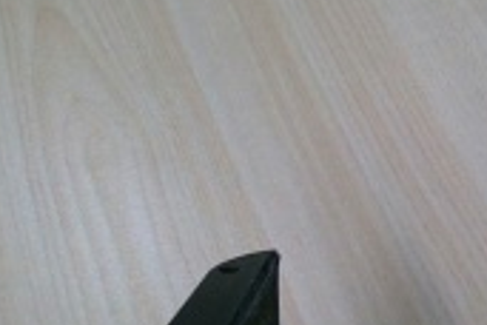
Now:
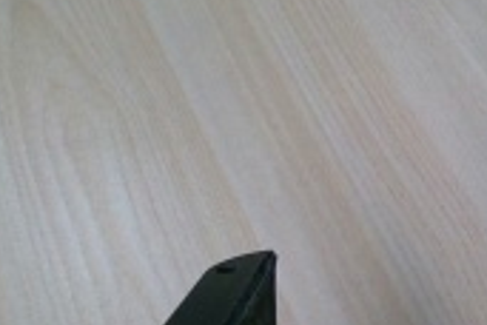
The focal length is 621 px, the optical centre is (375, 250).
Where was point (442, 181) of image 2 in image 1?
[481, 219]
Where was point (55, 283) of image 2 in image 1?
[71, 310]
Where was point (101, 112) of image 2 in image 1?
[124, 129]
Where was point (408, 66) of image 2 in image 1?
[449, 94]
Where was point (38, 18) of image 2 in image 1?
[62, 27]
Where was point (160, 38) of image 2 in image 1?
[189, 53]
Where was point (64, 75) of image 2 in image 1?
[87, 88]
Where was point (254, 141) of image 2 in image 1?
[284, 167]
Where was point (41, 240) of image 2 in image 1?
[57, 263]
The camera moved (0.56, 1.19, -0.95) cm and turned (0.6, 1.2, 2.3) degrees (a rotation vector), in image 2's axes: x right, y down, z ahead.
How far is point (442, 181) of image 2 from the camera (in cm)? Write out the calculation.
Match in image 1: (481, 219)
Lens distortion: small
Corrected for the turn = (481, 219) rotated by (-0.6, -1.2, -2.3) degrees = (466, 222)
Shift in y = 222 − 181 = 41 px
Pixels from centre = 222 − 250 = -28 px
Depth = (focal length × move down − pixels from centre × move ahead) / shift = (621 × 1.19 − (-28) × (-0.95)) / 41 = (738.99 − 26.6) / 41 = 712.39 / 41 = 17.4 cm
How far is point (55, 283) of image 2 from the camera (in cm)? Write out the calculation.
Match in image 1: (71, 310)
Lens distortion: small
Corrected for the turn = (71, 310) rotated by (-0.6, -1.2, -2.3) degrees = (57, 330)
Shift in y = 330 − 283 = 47 px
Pixels from centre = 330 − 250 = 80 px
Depth = (focal length × move down − pixels from centre × move ahead) / shift = (621 × 1.19 − 80 × (-0.95)) / 47 = (738.99 − (-76)) / 47 = 814.99 / 47 = 17.3 cm
